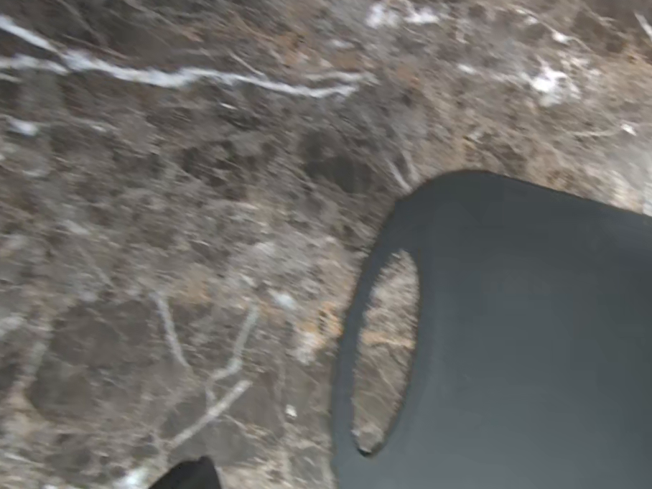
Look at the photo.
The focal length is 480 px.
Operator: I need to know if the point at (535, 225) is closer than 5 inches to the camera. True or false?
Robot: false
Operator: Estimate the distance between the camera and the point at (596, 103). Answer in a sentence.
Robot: The distance from the camera to the point at (596, 103) is 11.2 inches.
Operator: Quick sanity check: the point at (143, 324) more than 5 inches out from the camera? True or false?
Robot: true
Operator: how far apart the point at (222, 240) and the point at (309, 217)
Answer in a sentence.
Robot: The estimated distance from the point at (309, 217) to the point at (222, 240) is 1.8 inches.
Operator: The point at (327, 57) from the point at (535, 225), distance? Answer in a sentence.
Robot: The vector from the point at (327, 57) to the point at (535, 225) has a length of 6.2 inches.
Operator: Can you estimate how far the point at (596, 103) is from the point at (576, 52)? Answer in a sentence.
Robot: The distance of the point at (576, 52) from the point at (596, 103) is about 1.4 inches.
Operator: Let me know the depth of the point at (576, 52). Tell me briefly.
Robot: The point at (576, 52) is at a depth of 11.4 inches.
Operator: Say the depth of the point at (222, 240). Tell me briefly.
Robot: The depth of the point at (222, 240) is 10.9 inches.
